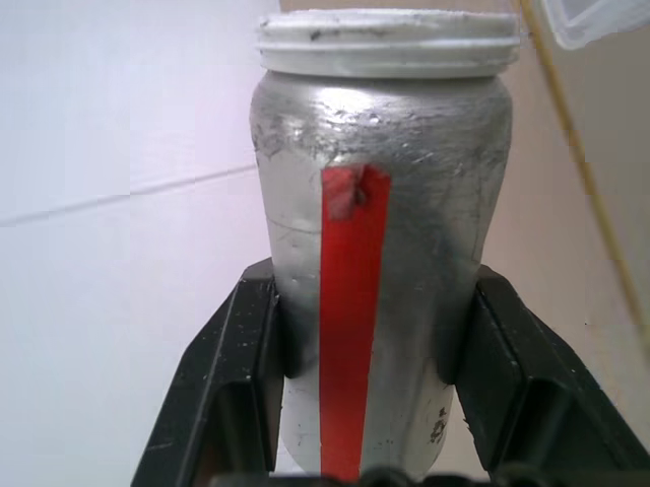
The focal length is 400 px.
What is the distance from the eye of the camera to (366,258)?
0.200ft

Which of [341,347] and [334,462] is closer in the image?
[341,347]

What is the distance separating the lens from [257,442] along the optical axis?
6.7 cm

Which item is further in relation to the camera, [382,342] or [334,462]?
[334,462]

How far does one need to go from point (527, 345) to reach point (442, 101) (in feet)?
0.133

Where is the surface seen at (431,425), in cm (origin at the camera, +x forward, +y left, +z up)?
(8.9, -2.4, -4.0)

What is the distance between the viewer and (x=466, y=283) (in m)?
0.070

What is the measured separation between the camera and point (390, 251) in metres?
0.061

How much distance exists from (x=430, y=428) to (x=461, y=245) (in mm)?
49

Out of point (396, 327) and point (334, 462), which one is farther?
point (334, 462)

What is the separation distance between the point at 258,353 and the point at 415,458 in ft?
0.180

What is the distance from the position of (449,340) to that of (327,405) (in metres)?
0.027

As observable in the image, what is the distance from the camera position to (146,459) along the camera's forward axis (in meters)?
0.055

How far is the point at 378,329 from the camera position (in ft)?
0.221

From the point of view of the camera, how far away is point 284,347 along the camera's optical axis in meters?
0.082

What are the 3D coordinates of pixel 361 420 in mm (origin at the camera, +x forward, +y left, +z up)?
(81, -7, -35)

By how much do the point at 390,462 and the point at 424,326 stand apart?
1.62 inches

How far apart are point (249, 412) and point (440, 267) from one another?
0.038 meters

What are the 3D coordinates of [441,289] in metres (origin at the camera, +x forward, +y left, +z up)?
(0.067, -0.019, -0.007)

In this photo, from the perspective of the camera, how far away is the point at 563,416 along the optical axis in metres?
0.060

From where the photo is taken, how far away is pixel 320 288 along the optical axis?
0.064 metres
